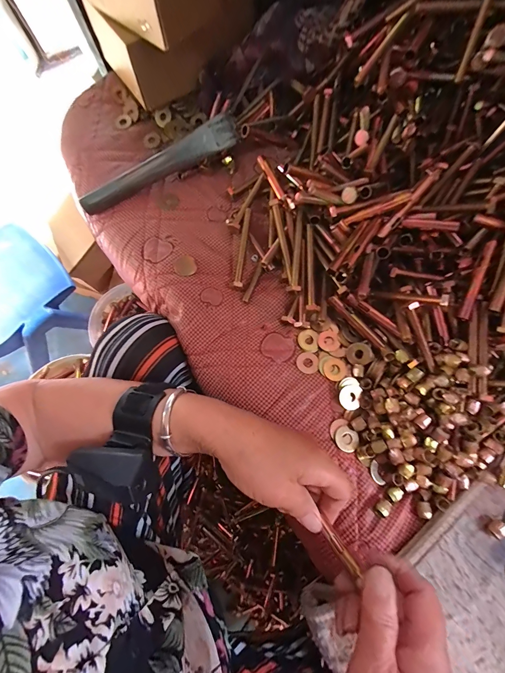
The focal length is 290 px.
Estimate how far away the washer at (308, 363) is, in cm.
31.2
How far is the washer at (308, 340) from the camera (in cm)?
32.2
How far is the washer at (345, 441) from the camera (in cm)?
28.9
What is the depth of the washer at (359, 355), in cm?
31.1
